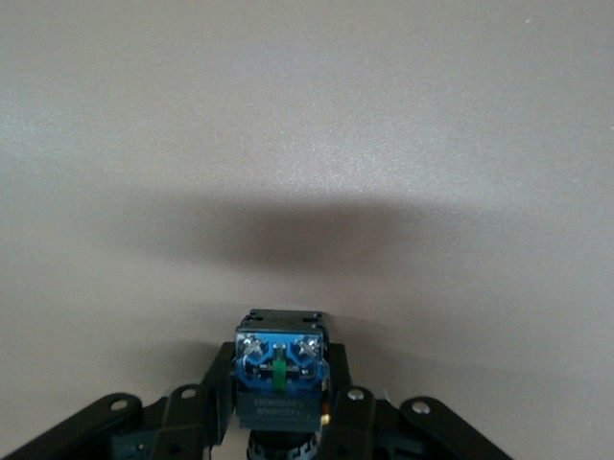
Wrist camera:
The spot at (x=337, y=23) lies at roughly 153 millimeters from the camera.
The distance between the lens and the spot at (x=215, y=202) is 164 millimeters.
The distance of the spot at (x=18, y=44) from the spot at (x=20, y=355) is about 145 millimeters.
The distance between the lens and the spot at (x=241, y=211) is 163 millimeters.
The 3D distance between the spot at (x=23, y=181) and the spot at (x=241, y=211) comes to 104 millimeters.
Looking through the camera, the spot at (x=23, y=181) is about 171 millimeters away.
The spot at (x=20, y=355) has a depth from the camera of 179 millimeters.
